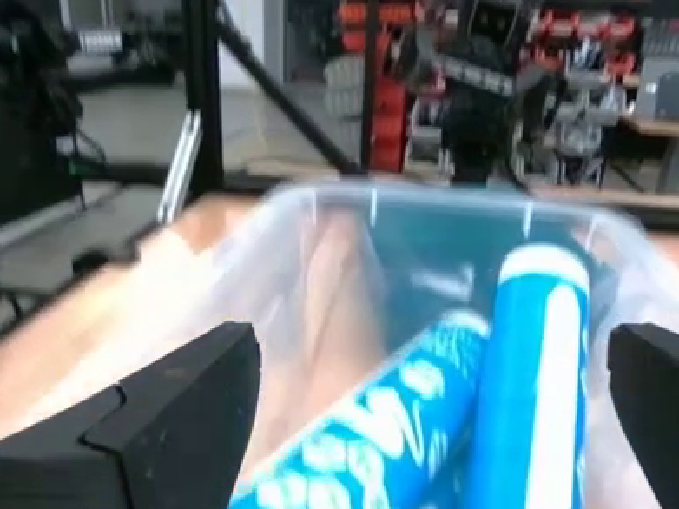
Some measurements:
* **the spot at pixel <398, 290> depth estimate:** 0.35 m
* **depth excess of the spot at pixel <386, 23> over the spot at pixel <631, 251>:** 2.20 m
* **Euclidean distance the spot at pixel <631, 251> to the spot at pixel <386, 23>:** 2.43 m
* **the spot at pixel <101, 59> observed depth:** 0.89 m
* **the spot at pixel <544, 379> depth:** 0.22 m
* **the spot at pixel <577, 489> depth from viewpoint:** 0.19 m
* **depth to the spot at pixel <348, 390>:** 0.38 m
